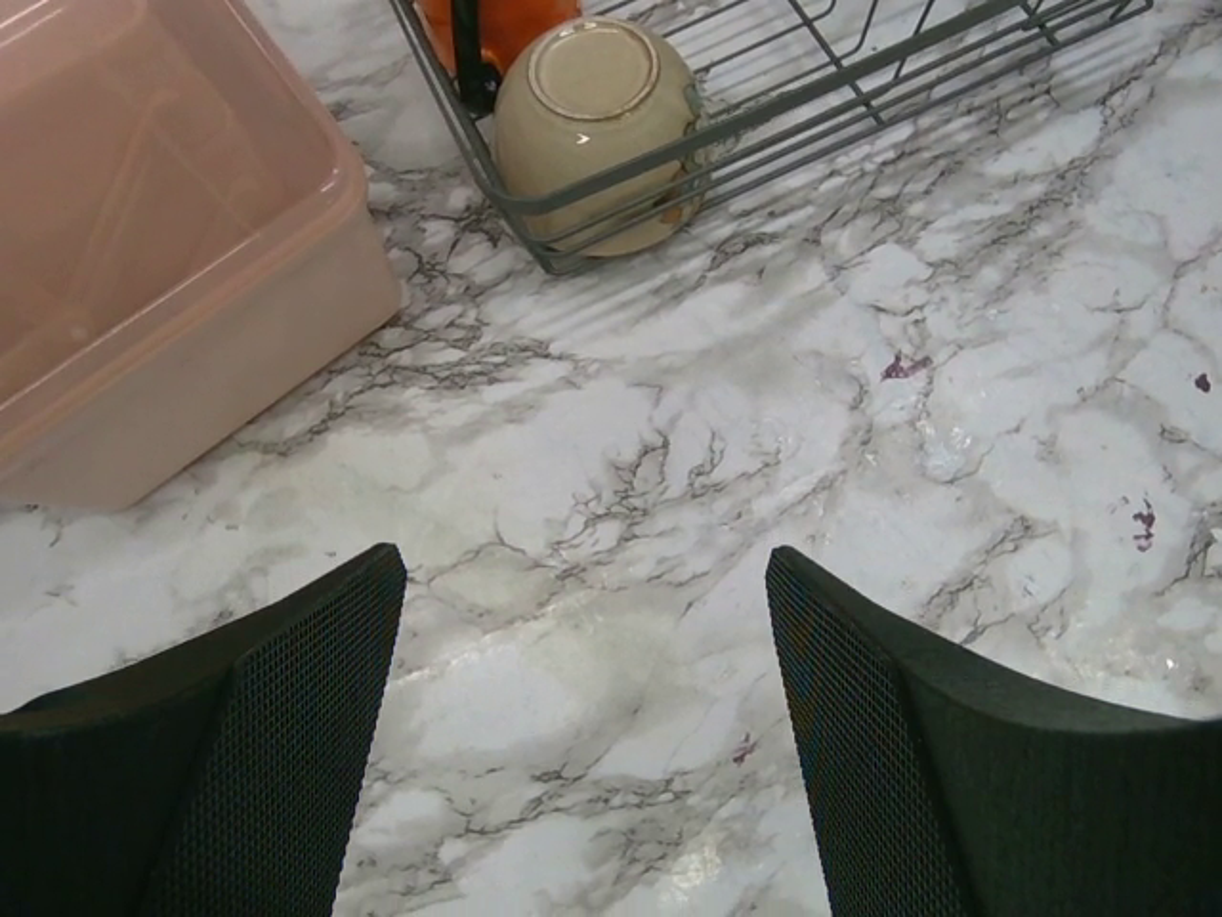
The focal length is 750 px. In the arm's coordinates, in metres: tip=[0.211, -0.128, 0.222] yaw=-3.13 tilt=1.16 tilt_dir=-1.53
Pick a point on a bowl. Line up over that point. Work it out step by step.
Bowl: pixel (592, 115)
Where the gripper would land: (627, 635)
Error right in the image ≈ -0.011 m
Error up in the image ≈ 0.212 m
Image right, in the arm's axes = (cos(yaw), sin(yaw)) = (cos(-3.13), sin(-3.13)) = (-1.000, -0.012)
Image up, in the arm's axes = (-sin(yaw), cos(yaw)) = (0.012, -1.000)
Move = error right × image right + error up × image up = -0.011 × (-1.000, -0.012) + 0.212 × (0.012, -1.000) = (0.014, -0.212) m
New position = tip + move = (0.211, -0.128) + (0.014, -0.212) = (0.225, -0.340) m
Length of the move = √(0.014² + (-0.212)²) = 0.212 m
Lined up to begin with (within 0.02 m)? 0.212 ≥ 0.02, so no
